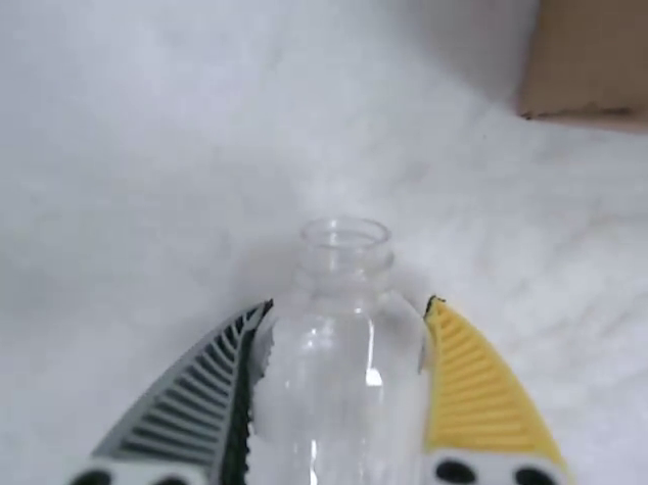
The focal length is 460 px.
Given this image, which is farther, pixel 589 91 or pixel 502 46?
pixel 502 46

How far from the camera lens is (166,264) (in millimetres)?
126

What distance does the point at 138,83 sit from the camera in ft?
0.382

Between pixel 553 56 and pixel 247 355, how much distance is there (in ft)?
0.312

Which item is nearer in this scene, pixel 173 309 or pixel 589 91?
pixel 589 91

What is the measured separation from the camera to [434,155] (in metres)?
0.121

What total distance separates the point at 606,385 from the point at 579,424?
0.048 ft

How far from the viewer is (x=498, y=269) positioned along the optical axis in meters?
0.128

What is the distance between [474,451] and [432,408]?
13 mm

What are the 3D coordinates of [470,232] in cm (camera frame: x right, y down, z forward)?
(4.0, -0.3, 12.6)

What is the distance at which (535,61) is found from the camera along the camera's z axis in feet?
0.366

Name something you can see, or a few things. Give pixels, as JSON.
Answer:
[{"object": "clear open-necked bottle", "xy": [344, 397]}]

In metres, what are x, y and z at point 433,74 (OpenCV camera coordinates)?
(0.028, -0.043, 0.117)

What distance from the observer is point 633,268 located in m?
0.129

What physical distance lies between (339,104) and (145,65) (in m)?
0.049

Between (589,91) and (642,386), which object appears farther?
(642,386)

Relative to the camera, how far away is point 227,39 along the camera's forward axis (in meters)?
0.115

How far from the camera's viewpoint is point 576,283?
129 millimetres
